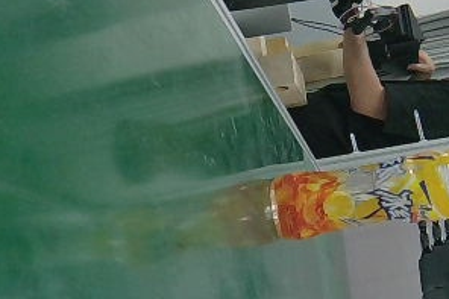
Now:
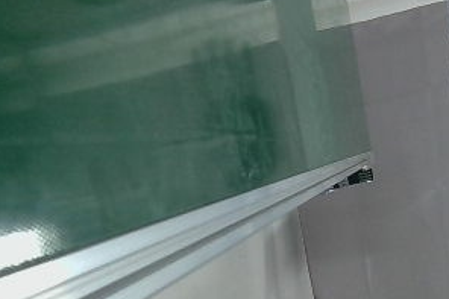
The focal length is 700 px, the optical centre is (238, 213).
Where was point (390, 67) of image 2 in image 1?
[372, 255]
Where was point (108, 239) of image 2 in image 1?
out of view
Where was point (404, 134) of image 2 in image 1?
out of view
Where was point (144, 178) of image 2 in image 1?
out of view
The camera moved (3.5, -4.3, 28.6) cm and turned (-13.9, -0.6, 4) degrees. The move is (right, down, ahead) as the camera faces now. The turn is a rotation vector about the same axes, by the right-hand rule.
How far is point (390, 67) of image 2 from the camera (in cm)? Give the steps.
Match in image 1: (372, 255)
Lens distortion: small
With the camera's turn undone = (372, 255) rotated by (13.9, 0.6, -4) degrees = (379, 74)
Shift in x = 379 - 390 = -11 px
Pixels from centre = 379 - 238 = 141 px
Depth = (focal length * move right - pixels from centre * move ahead) / shift = (700 * 3.5 - 141 * 28.6) / (-11) = (2450 - 4032.6) / (-11) = -1582.6 / (-11) = 143.9 cm
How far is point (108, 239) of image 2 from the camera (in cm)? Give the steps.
Match in image 1: out of view, so can't triangulate
Estimated depth: about 16.8 cm
